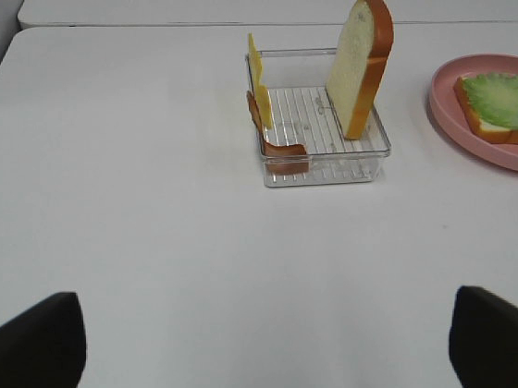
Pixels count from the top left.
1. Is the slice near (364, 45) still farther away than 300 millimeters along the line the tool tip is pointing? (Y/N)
Y
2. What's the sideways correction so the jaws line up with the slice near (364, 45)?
Around 105 millimeters right.
